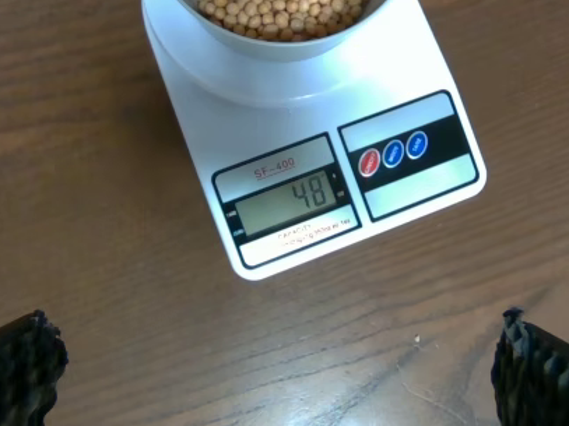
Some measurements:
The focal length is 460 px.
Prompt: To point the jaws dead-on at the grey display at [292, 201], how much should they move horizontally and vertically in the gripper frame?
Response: 1 centimeter to the right, then 4 centimeters down

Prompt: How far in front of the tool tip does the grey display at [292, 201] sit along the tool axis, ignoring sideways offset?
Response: 15 centimeters

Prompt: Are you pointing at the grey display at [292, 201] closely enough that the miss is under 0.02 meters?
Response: no

